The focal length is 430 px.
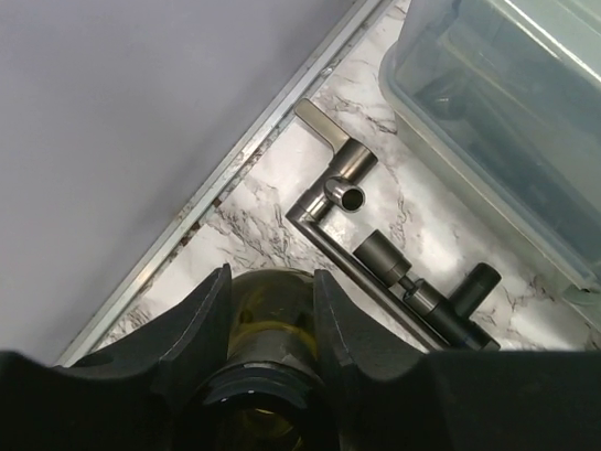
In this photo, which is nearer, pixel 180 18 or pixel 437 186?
pixel 180 18

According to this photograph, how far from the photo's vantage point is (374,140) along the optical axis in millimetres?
364

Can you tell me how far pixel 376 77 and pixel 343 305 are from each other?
0.998 ft

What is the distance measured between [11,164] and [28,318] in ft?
0.52

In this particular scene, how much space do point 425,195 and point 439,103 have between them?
4.84 inches

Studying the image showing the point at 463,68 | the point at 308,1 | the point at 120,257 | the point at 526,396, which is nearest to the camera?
the point at 526,396

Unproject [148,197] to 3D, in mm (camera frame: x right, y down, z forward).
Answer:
(-125, -23, 351)

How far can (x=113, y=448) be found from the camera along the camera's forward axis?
51 mm

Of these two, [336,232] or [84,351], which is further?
[84,351]

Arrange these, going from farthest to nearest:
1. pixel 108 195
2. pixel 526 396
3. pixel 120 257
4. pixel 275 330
pixel 120 257, pixel 108 195, pixel 275 330, pixel 526 396

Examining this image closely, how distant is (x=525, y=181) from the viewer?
223 mm

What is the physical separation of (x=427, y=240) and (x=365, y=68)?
6.14 inches

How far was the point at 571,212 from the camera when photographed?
8.23 inches

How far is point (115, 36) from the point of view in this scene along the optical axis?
22.2 centimetres

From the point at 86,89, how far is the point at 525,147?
226 mm

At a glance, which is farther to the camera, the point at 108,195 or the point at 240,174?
the point at 240,174

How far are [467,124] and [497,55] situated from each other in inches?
2.21

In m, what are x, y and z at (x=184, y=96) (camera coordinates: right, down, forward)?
(-0.082, -0.091, 0.303)

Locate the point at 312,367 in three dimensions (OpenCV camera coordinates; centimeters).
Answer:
(0.3, 3.2, 9.7)

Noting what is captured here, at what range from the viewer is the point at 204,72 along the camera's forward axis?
0.991ft

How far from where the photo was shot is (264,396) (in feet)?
0.26

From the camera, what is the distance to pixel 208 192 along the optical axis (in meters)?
0.39

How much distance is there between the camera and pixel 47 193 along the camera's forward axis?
0.26 m
